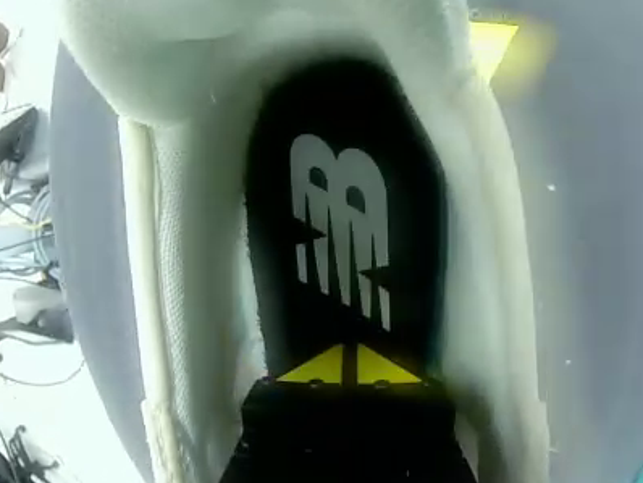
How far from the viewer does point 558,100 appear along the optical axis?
109mm

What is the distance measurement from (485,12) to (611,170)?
0.10 m

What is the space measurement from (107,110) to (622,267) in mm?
271

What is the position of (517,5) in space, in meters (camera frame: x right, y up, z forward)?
(0.084, 0.103, 0.104)

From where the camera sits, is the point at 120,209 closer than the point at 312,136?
No

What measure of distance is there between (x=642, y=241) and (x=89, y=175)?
0.943 feet

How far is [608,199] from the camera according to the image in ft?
0.37

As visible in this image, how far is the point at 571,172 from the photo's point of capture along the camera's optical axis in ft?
0.37

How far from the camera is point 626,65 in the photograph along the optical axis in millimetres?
97

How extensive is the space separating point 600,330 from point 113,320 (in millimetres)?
257

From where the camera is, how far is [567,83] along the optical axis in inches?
4.21

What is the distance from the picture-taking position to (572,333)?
0.12 metres

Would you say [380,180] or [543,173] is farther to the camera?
[543,173]

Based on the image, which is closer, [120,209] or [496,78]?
[496,78]

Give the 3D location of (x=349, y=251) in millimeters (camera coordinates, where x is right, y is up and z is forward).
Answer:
(8, -3, 95)

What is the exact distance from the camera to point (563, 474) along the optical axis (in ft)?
0.46

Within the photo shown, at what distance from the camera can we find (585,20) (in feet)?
0.32

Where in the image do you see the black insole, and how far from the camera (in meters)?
[346, 220], 0.093 meters
